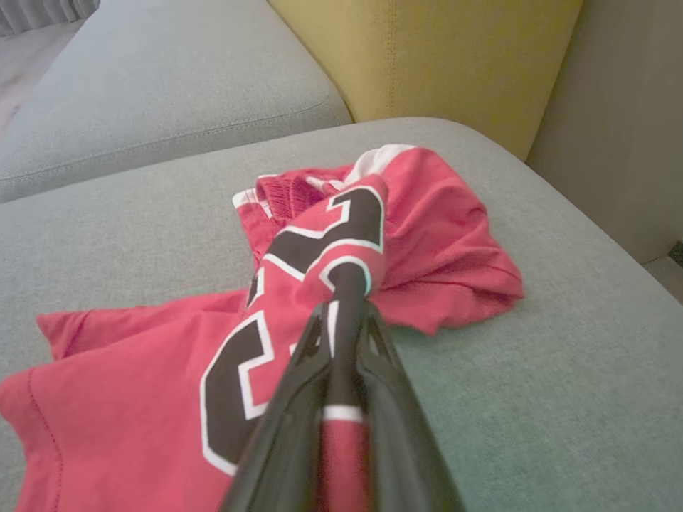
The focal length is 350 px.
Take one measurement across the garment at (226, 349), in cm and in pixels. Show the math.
Real size ~ 28.3 cm
Edges: (25, 476), (473, 195)
Size in pixels = sqrt((473 - 25)**2 + (476 - 195)**2) = 529 px
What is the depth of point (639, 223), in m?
0.568
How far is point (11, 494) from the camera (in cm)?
16.1
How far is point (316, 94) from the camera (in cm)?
53.5
